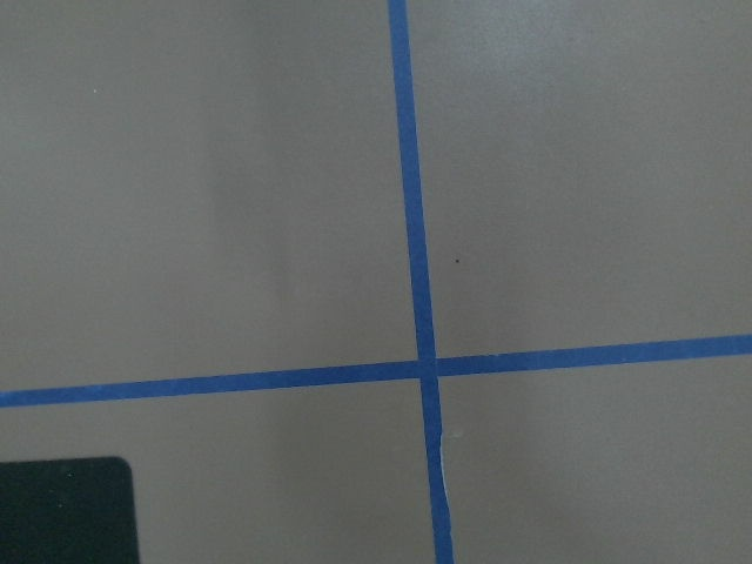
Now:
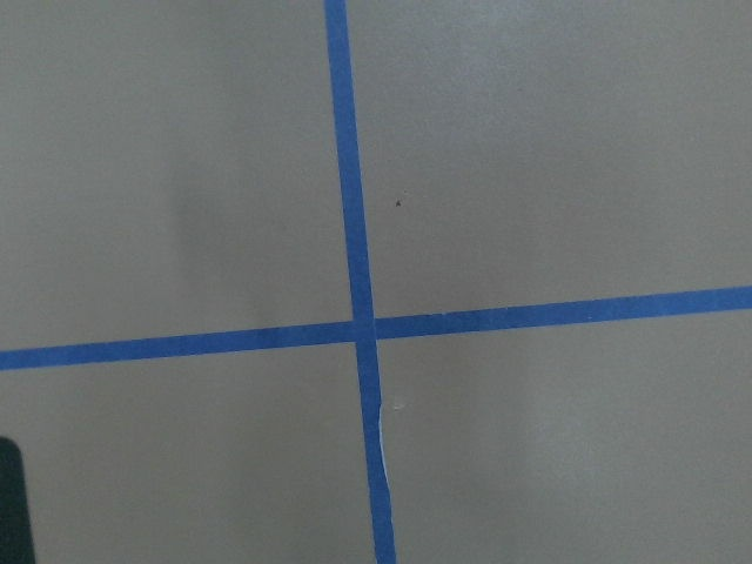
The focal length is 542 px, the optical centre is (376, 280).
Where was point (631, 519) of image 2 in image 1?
[664, 538]
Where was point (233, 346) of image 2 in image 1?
[315, 380]
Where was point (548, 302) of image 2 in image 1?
[587, 346]
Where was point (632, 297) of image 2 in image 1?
[661, 342]
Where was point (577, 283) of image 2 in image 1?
[612, 330]
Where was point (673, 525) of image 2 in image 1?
[702, 544]
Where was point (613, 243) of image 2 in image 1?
[643, 296]
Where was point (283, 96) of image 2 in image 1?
[360, 172]
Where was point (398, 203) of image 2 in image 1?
[457, 261]
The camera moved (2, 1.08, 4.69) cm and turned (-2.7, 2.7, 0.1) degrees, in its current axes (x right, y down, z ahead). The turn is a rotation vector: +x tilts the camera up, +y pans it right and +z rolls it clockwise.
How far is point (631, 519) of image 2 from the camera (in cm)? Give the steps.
Same point in image 1: (664, 538)
Lens distortion: small
Corrected for the turn = (664, 538) rotated by (2.7, -2.7, -0.1) degrees = (627, 501)
Disparity in y = 501 − 519 = -18 px
Pixels from centre = 501 − 280 = 221 px
Depth = (focal length × move down − pixels from centre × move ahead) ÷ disparity = (542 × 1.08 − 221 × 4.69) ÷ (-18) = (585.36 − 1036.49) ÷ (-18) = -451.13 ÷ (-18) = 25.1 cm
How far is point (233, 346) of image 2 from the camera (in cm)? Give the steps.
Same point in image 1: (315, 380)
Lens distortion: small
Corrected for the turn = (315, 380) rotated by (2.7, -2.7, -0.1) degrees = (290, 354)
Disparity in x = 290 − 233 = 57 px
Pixels from centre = 290 − 376 = -86 px
Depth = (focal length × move right − pixels from centre × move ahead) ÷ disparity = (542 × 2 − (-86) × 4.69) ÷ 57 = (1084 − (-403.34)) ÷ 57 = 1487.34 ÷ 57 = 26.1 cm
